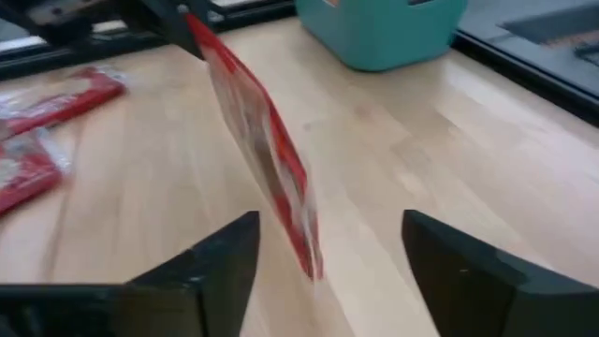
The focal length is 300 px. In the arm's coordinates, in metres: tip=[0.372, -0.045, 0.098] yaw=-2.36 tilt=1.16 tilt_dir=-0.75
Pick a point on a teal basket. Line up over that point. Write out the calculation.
Teal basket: at (384, 34)
Going straight down, the gripper lands at: (336, 326)
Error right in the picture ≈ 0.079 m
Error up in the picture ≈ 0.287 m
Picture right, in the arm's axes = (cos(yaw), sin(yaw)) = (cos(-2.36), sin(-2.36)) = (-0.710, -0.704)
Picture up, in the arm's axes = (-sin(yaw), cos(yaw)) = (0.704, -0.710)
Move = error right · picture right + error up · picture up = 0.079 · (-0.710, -0.704) + 0.287 · (0.704, -0.710) = (0.146, -0.259) m
New position = tip + move = (0.372, -0.045) + (0.146, -0.259) = (0.518, -0.304) m
Distance to move = √(0.146² + (-0.259)²) = 0.297 m
Already lined up (within 0.02 m)? 0.297 ≥ 0.02, so no
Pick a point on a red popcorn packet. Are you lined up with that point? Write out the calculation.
Red popcorn packet: at (49, 104)
Going straight down, the gripper lands at: (336, 326)
Error right in the picture ≈ -0.330 m
Error up in the picture ≈ 0.253 m
Picture right, in the arm's axes = (cos(yaw), sin(yaw)) = (cos(-2.36), sin(-2.36)) = (-0.710, -0.704)
Picture up, in the arm's axes = (-sin(yaw), cos(yaw)) = (0.704, -0.710)
Move = error right · picture right + error up · picture up = -0.330 · (-0.710, -0.704) + 0.253 · (0.704, -0.710) = (0.412, 0.053) m
New position = tip + move = (0.372, -0.045) + (0.412, 0.053) = (0.784, 0.008) m
Distance to move = √(0.412² + 0.053²) = 0.415 m
Lined up (within 0.02 m)? 0.415 ≥ 0.02, so no
